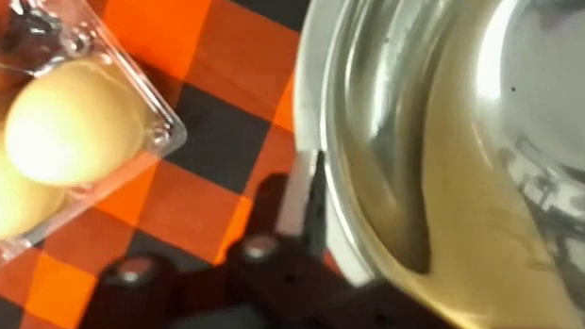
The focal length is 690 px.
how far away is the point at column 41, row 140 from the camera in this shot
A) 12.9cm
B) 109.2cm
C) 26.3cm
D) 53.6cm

C

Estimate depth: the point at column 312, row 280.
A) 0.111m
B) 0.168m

A

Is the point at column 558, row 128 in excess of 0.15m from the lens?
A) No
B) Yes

B

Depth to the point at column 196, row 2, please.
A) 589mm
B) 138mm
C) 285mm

C

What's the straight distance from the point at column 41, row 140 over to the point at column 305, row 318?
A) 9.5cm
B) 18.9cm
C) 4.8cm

B

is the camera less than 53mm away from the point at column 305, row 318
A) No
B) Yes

A

